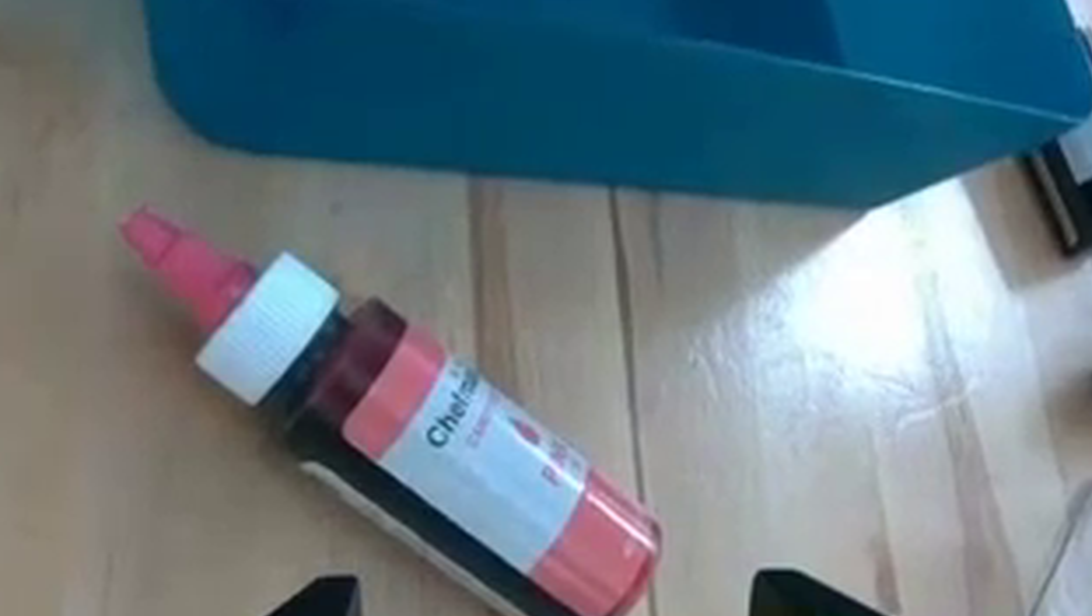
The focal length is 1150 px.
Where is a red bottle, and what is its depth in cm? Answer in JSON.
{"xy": [390, 414], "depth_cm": 20.6}
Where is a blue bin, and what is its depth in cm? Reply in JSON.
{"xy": [701, 8], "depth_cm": 34.3}
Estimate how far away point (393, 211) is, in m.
0.261
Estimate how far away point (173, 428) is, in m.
0.218
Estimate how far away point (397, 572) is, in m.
0.233
